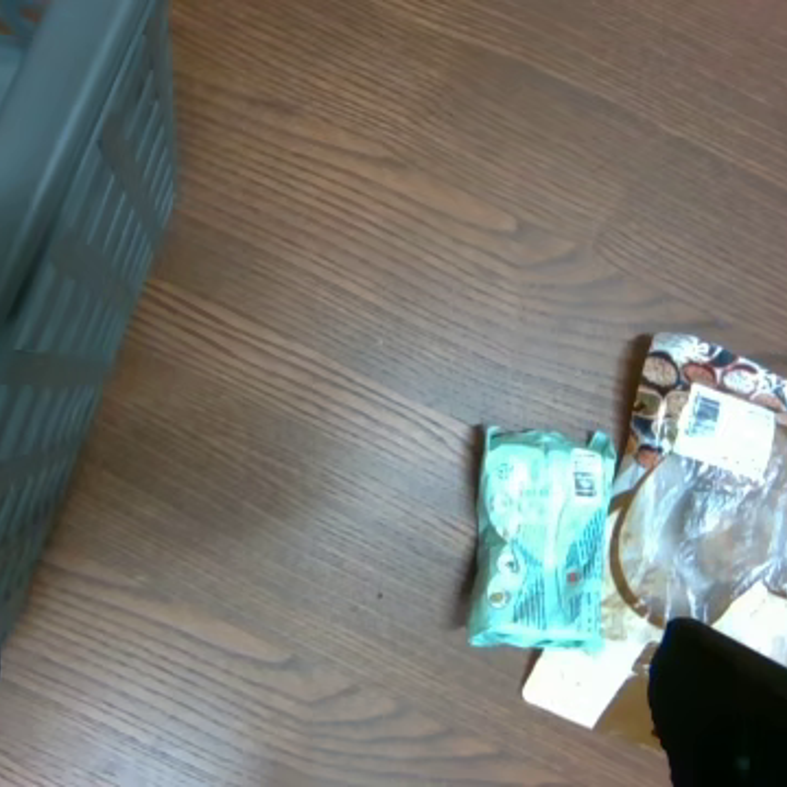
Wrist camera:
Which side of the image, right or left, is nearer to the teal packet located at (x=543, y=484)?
Right

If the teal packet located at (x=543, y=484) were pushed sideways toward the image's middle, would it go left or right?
Left

